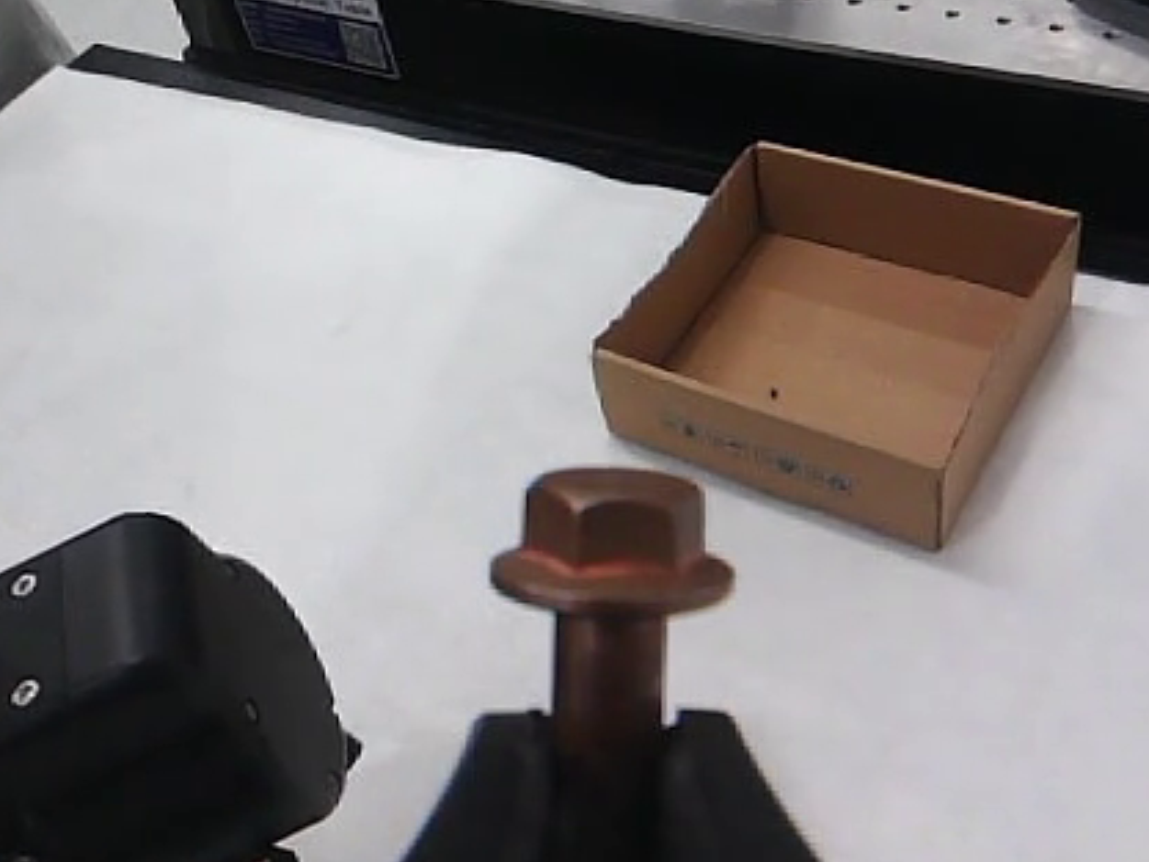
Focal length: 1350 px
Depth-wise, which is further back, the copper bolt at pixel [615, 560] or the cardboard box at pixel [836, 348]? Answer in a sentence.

Between the copper bolt at pixel [615, 560] and the cardboard box at pixel [836, 348], the greater distance from the camera belongs to the cardboard box.

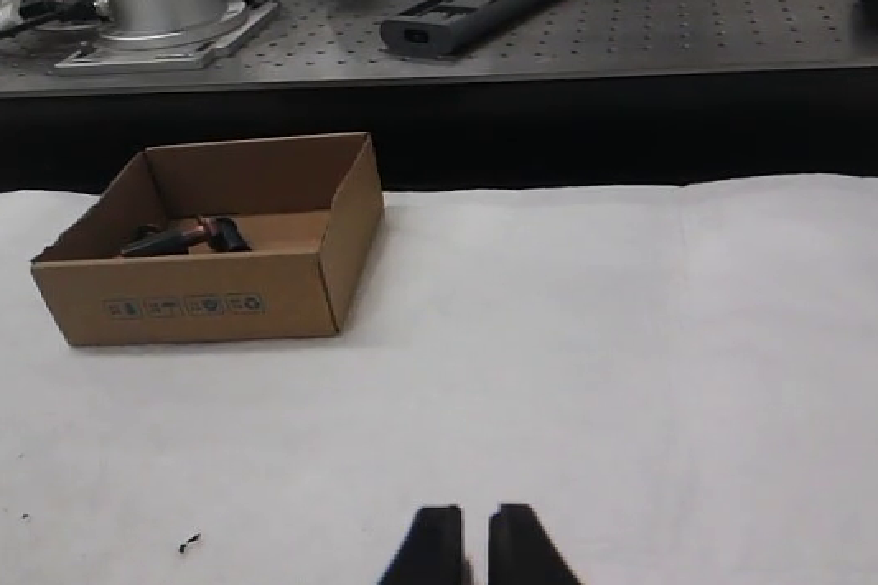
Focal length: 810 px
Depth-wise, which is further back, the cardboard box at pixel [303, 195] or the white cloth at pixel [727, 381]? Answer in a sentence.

Between the cardboard box at pixel [303, 195] and the white cloth at pixel [727, 381], the greater distance from the camera belongs to the cardboard box.

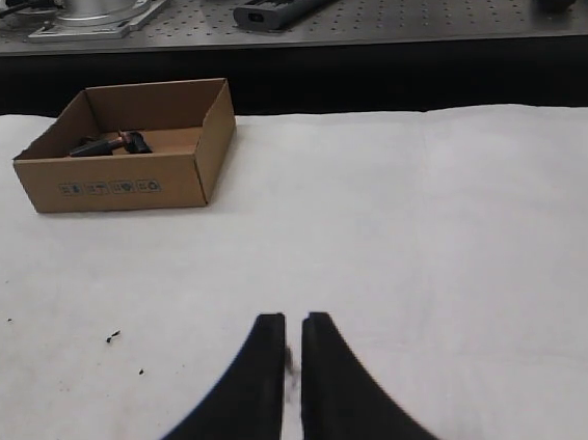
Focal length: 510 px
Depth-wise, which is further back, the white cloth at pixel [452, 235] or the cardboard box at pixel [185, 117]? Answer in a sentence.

Between the white cloth at pixel [452, 235] and the cardboard box at pixel [185, 117], the greater distance from the camera belongs to the cardboard box.

